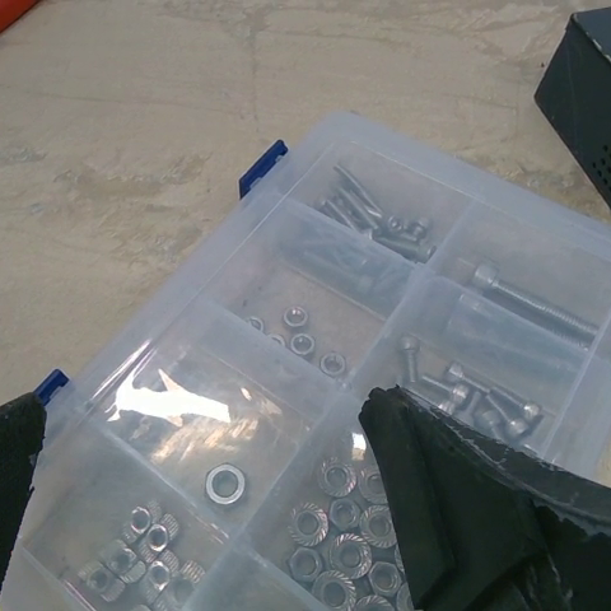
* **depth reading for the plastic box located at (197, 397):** 191 millimeters
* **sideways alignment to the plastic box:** 9 millimeters to the left
